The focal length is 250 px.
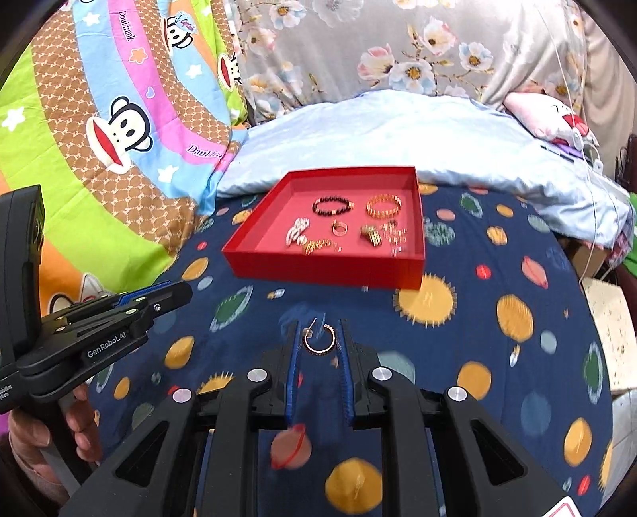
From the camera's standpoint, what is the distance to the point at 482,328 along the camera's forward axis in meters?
0.203

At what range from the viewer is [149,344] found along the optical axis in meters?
0.264

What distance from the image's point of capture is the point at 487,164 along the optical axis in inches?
15.45

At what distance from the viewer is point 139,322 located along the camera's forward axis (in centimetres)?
10.2

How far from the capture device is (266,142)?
2.313ft

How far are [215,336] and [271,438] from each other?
137mm

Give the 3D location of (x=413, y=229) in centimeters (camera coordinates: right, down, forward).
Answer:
(13.2, -5.4, 33.0)

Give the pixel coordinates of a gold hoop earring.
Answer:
(319,338)

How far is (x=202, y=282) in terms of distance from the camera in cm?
33.9

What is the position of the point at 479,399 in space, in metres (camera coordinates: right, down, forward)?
(0.136, 0.113, 0.156)

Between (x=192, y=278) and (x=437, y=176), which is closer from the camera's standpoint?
(x=192, y=278)

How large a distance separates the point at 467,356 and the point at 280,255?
0.220 metres

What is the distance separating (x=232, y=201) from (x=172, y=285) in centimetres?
42.4

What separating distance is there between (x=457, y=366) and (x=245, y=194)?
0.510 metres

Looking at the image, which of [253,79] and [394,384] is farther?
[253,79]

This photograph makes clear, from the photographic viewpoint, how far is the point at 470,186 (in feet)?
1.278

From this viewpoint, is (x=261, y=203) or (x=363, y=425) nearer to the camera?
(x=363, y=425)

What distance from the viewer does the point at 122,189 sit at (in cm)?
37.7
